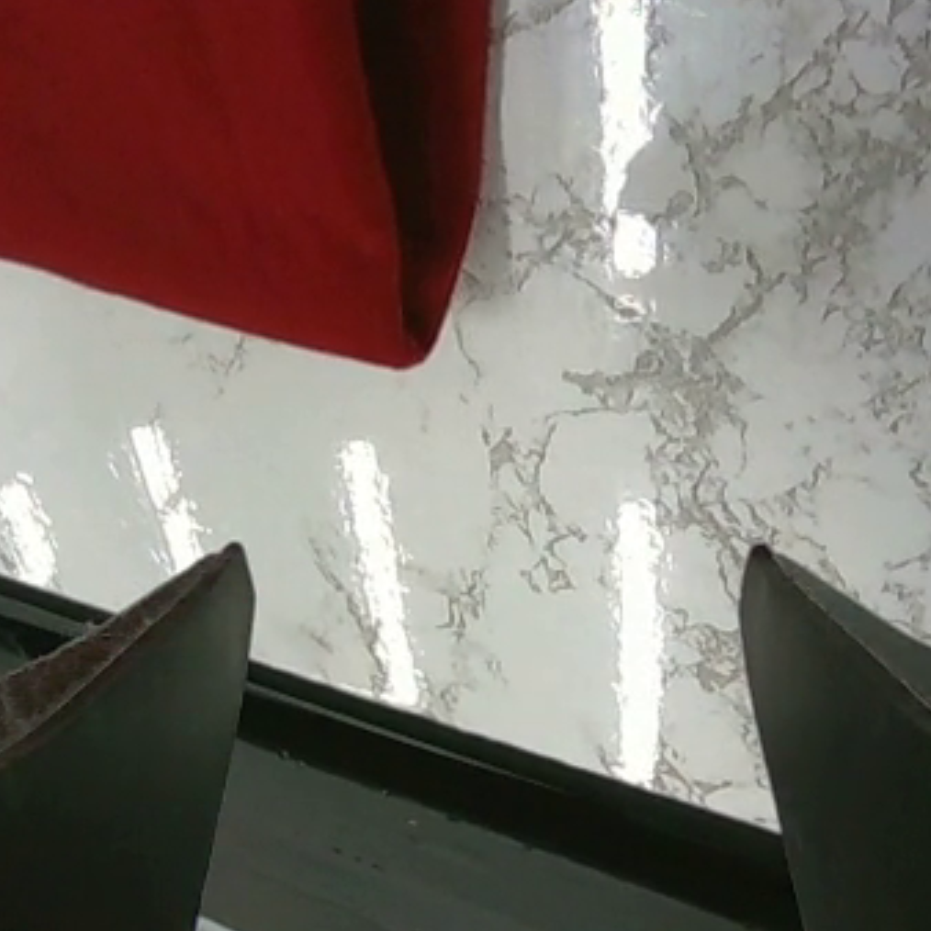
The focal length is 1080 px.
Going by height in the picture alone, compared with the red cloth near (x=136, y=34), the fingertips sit lower.
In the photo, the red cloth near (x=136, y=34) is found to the left of the gripper.
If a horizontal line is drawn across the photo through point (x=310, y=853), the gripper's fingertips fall above it.
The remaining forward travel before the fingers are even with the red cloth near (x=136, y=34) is 0.102 metres.
